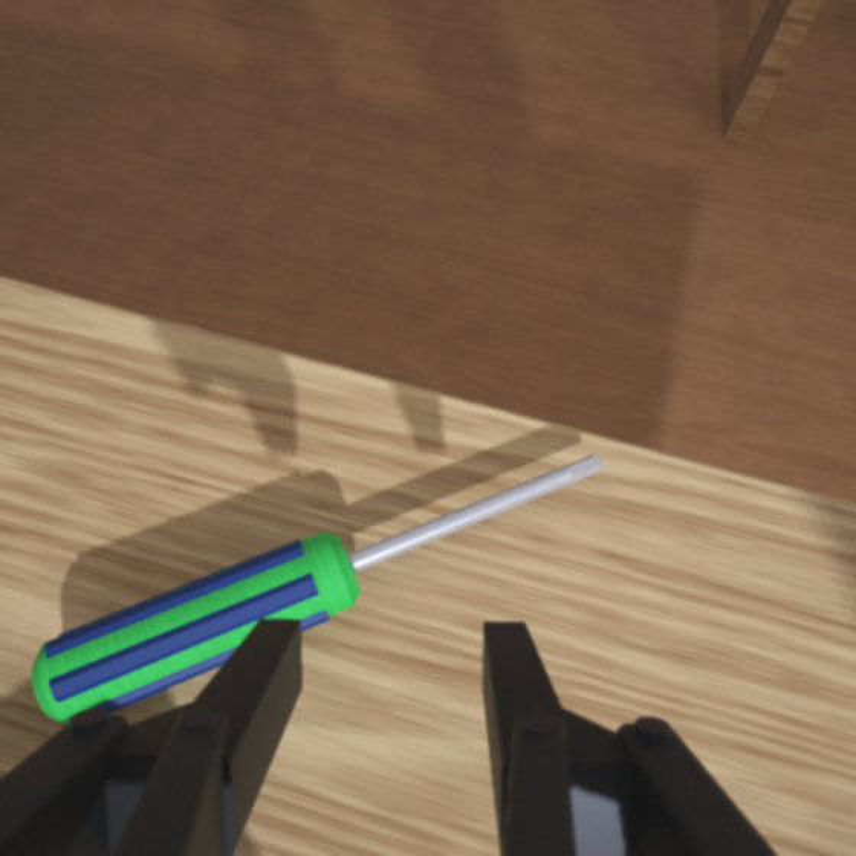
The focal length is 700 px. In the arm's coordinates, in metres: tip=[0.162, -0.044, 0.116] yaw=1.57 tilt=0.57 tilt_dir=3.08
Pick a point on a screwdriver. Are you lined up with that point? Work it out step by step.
Screwdriver: at (233, 604)
Where the gripper would land: (396, 685)
Error right in the image ≈ -0.041 m
Error up in the image ≈ 0.016 m
Image right, in the arm's axes = (cos(yaw), sin(yaw)) = (cos(1.57), sin(1.57)) = (0.001, 1.000)
Image up, in the arm's axes = (-sin(yaw), cos(yaw)) = (-1.000, 0.001)
Move = error right · image right + error up · image up = -0.041 · (0.001, 1.000) + 0.016 · (-1.000, 0.001) = (-0.016, -0.041) m
Goal = tip + move = (0.162, -0.044) + (-0.016, -0.041) = (0.146, -0.085) m
Length of the move = √((-0.016)² + (-0.041)²) = 0.044 m
Lined up (within 0.02 m)? 0.044 ≥ 0.02, so no
